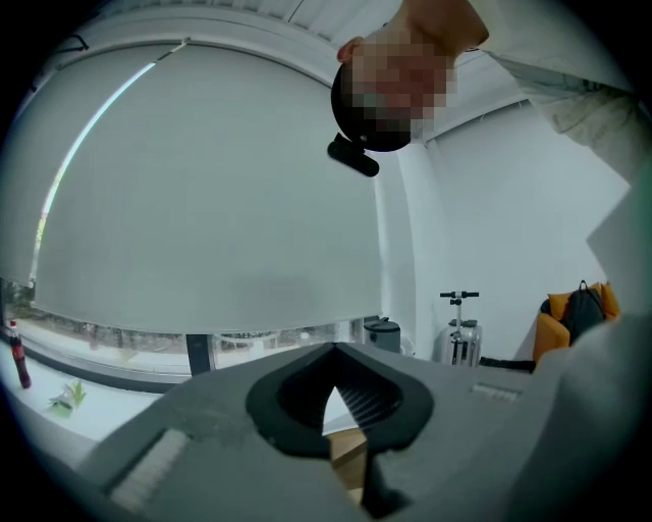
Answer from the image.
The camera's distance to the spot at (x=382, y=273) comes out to 903 mm.
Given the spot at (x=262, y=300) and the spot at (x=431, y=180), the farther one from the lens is the spot at (x=431, y=180).
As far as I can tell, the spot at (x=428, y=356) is 834 mm from the camera.
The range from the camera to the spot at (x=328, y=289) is 662 mm.
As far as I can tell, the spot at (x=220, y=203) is 449 mm from the camera.
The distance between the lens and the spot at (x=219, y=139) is 445 mm.
